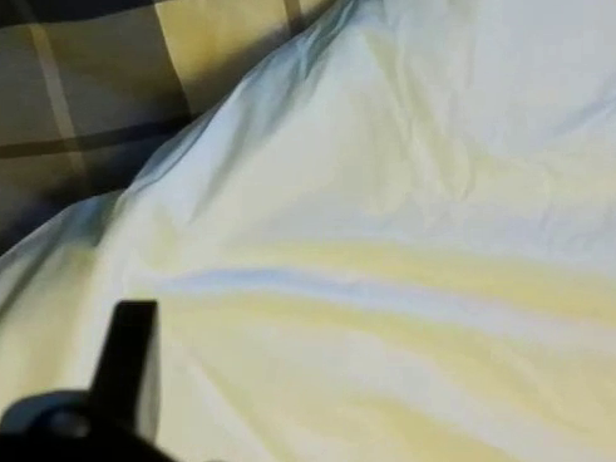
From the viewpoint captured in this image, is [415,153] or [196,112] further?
[196,112]

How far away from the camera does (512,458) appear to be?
0.548 m

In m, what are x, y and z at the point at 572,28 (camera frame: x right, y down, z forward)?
(0.138, -0.107, 0.501)

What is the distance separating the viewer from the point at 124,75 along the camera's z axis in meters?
0.549

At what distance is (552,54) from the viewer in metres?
0.500

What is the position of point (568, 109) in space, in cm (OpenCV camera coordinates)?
(13.7, -6.4, 50.4)

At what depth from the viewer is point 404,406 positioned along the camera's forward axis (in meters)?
0.529

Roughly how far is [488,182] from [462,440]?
151 mm

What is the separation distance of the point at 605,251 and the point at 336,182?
0.151m

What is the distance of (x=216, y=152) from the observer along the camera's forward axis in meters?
0.489

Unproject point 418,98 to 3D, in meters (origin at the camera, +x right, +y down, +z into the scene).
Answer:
(0.057, -0.070, 0.492)

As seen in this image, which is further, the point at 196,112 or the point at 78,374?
the point at 196,112

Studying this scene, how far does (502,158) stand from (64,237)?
24.2 centimetres

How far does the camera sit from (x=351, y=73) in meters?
0.489

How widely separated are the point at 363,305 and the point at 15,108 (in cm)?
24.5

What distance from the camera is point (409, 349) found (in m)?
0.520

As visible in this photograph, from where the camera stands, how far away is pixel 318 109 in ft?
1.605

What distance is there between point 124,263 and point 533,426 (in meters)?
0.252

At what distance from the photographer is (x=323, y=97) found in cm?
48.9

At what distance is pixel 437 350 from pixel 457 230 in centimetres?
7.0
